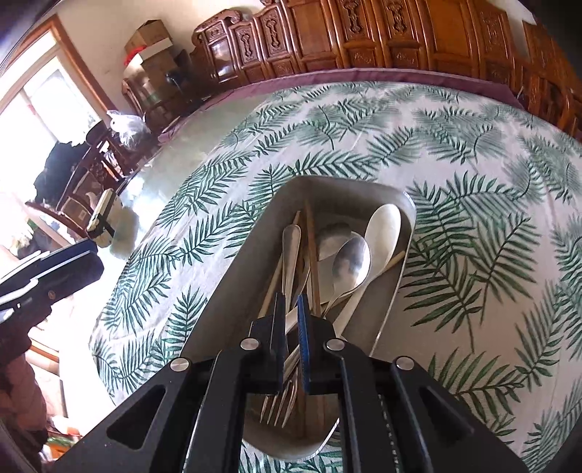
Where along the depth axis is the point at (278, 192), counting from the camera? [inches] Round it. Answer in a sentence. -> In this image, the depth of the point at (278, 192) is roughly 8 inches.
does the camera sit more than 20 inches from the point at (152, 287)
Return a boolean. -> False
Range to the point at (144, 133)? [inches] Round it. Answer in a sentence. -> The distance between the lens and the point at (144, 133) is 50 inches.
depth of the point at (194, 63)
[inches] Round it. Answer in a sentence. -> The point at (194, 63) lies at roughly 48 inches from the camera.
